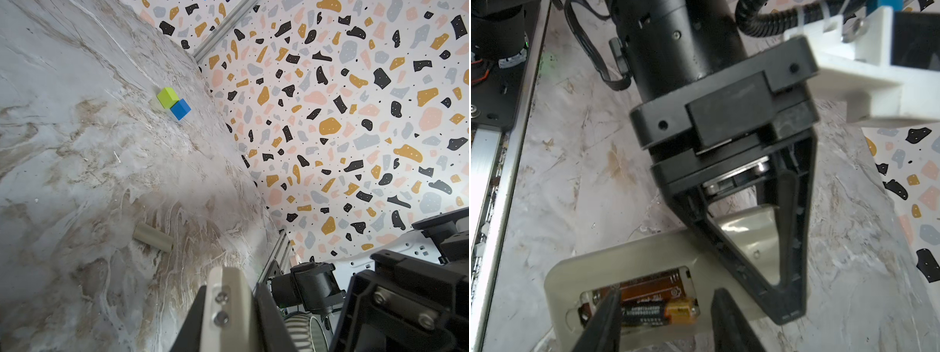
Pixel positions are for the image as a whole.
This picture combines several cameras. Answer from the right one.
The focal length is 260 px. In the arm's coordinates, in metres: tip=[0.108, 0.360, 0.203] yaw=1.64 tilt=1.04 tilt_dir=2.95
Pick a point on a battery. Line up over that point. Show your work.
Battery: pixel (656, 313)
Spot straight below the gripper: (630, 305)
Error right in the image: about 0.011 m
Error up in the image: about -0.003 m
Image right, in the arm's axes = (cos(yaw), sin(yaw)) = (cos(1.64), sin(1.64)) = (-0.069, 0.998)
Image up, in the arm's axes = (-sin(yaw), cos(yaw)) = (-0.998, -0.069)
Move = error right * image right + error up * image up = 0.011 * (-0.069, 0.998) + (-0.003) * (-0.998, -0.069) = (0.002, 0.011) m
New position = tip + move = (0.108, 0.360) + (0.002, 0.011) = (0.110, 0.371) m
Distance to move = sqrt(0.002^2 + 0.011^2) = 0.011 m
Lined up before the move (within 0.02 m)? 0.011 < 0.02, so yes
